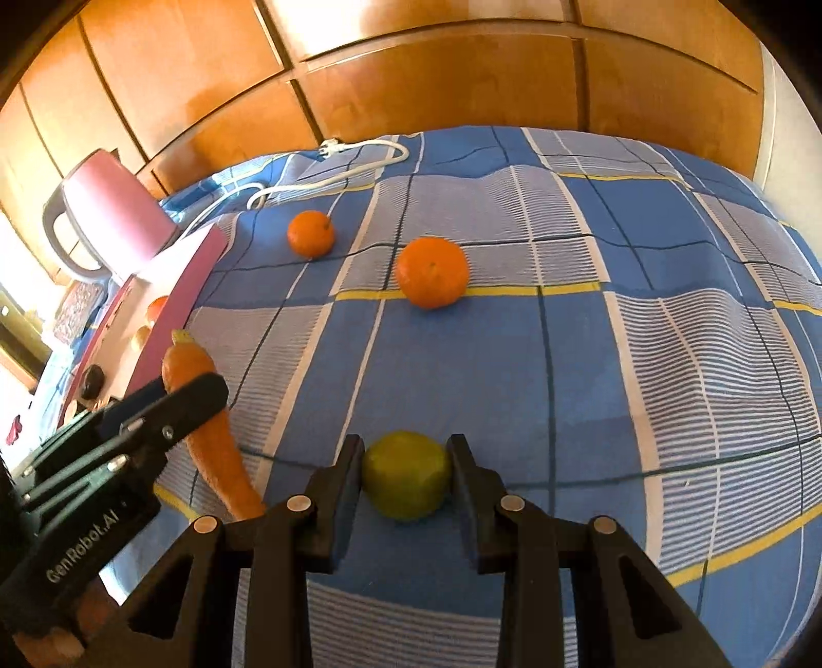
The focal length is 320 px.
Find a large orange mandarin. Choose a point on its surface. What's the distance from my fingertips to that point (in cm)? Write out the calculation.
Where the fingertips would meet: pixel (406, 445), depth ≈ 12.9 cm
Large orange mandarin: pixel (432, 272), depth ≈ 15.1 cm
Ahead = object depth - fingertip depth = 15.1 - 12.9 = 2.2 cm
Right of the fingertips ≈ 1.3 cm
Down from the fingertips ≈ -7.9 cm
Straight-line distance = sqrt(ahead^2 + right^2 + down^2) = sqrt(2.2^2 + 1.3^2 + (-7.9)^2) = 8.3 cm
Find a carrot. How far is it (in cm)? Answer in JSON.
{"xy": [212, 446], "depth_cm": 11.1}
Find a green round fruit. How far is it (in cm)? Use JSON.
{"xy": [406, 469], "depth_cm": 9.8}
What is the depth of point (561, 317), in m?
0.15
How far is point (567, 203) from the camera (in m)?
0.19
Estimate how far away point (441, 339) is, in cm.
16.1
